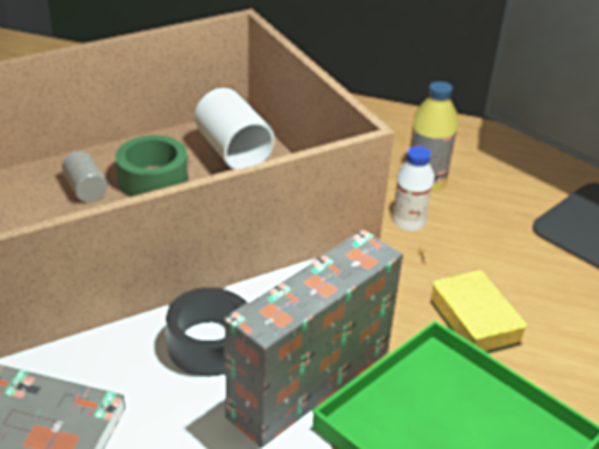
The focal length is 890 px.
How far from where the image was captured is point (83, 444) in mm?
897

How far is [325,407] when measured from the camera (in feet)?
3.14

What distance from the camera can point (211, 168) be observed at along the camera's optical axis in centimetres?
134.5

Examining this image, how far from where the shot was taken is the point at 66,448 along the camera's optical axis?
2.929 feet

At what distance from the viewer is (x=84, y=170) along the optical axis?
1247mm

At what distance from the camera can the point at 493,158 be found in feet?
4.60

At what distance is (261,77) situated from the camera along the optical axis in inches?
55.46

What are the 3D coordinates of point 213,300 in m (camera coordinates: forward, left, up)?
(1.061, 0.103, -0.091)

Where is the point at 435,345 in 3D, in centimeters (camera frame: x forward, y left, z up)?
(106.8, -16.0, -14.4)

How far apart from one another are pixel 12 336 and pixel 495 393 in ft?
1.81

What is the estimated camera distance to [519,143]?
1441mm

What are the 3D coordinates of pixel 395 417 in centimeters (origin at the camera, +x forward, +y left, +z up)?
(97.7, -10.4, -21.1)

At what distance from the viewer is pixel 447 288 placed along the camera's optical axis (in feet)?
3.62
